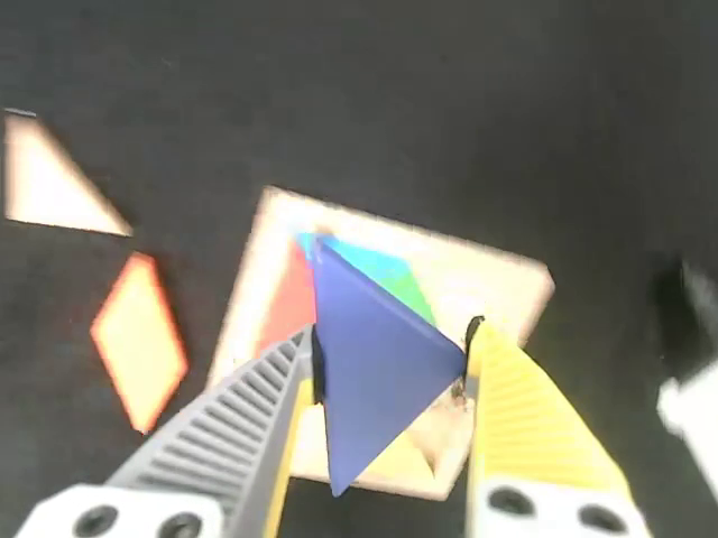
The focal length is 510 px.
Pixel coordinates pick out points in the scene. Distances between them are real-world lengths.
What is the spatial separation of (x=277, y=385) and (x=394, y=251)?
10.4 cm

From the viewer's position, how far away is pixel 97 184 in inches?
7.20

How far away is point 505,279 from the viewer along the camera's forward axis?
0.21 meters

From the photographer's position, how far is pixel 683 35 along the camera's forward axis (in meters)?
0.19

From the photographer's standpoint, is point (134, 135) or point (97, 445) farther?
point (97, 445)

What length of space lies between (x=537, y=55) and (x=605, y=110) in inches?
1.38

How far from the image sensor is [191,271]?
19.7cm

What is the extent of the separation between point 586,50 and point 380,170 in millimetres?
86

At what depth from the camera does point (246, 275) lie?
0.20 m

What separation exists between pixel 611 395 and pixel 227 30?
0.740ft

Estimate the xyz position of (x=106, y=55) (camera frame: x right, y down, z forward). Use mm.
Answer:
(-80, -69, 171)

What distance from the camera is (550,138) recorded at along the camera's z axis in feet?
0.65

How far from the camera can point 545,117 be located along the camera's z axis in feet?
0.64

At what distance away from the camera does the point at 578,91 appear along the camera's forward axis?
0.19 metres

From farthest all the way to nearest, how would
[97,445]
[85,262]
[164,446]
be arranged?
[97,445], [85,262], [164,446]

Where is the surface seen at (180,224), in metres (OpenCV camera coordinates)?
(-0.062, -0.014, 0.191)

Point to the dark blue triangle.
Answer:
(376, 371)

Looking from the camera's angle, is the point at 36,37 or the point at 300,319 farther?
the point at 300,319
